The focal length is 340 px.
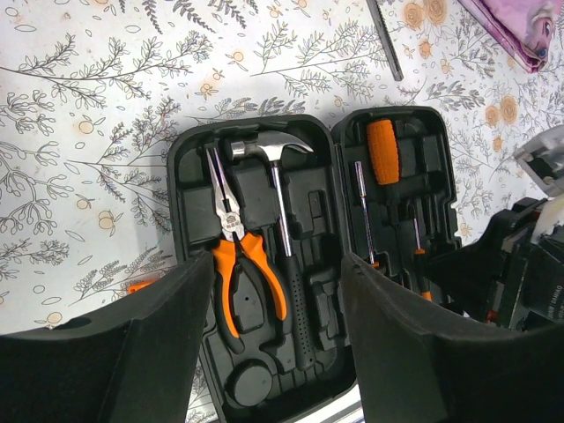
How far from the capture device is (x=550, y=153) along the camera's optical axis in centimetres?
21.8

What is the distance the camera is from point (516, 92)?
1.571 feet

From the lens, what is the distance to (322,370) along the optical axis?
32.7cm

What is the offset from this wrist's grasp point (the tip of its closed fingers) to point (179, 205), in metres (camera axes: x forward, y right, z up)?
(0.092, -0.070, 0.026)

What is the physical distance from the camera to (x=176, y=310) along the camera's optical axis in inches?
3.97

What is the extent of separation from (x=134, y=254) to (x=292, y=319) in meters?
0.138

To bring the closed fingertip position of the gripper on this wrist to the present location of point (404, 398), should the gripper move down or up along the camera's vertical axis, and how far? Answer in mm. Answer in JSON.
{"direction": "down", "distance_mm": 22}

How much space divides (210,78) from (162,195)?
0.338 ft

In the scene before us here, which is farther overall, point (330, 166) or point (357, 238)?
point (357, 238)

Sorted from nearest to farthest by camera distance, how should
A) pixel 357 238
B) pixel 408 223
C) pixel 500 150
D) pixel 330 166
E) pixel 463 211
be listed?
pixel 330 166, pixel 357 238, pixel 408 223, pixel 463 211, pixel 500 150

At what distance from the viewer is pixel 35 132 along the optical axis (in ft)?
0.745

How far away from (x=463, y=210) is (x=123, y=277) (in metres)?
0.394

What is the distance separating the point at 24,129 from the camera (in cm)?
22.4

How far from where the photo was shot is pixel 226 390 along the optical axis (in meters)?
0.274

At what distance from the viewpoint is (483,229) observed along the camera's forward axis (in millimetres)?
453

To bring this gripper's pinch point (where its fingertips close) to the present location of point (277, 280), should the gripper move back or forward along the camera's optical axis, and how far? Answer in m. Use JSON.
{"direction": "forward", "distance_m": 0.130}

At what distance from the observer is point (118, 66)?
24.9 centimetres

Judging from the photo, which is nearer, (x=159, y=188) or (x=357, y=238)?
(x=159, y=188)

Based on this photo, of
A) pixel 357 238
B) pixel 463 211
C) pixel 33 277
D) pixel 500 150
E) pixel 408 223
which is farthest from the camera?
pixel 500 150

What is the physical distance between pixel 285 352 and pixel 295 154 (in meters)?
0.171

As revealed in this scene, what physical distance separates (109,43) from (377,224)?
0.271 m

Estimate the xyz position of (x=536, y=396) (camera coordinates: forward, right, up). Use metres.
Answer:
(0.041, 0.031, -0.022)

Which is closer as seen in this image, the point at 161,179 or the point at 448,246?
the point at 161,179

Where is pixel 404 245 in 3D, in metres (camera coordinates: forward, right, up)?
(0.352, 0.124, -0.030)

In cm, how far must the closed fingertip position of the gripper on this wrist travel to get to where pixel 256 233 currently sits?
13.7

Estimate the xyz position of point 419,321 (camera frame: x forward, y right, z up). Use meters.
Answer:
(0.076, 0.030, -0.023)

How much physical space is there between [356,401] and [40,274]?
0.318 meters
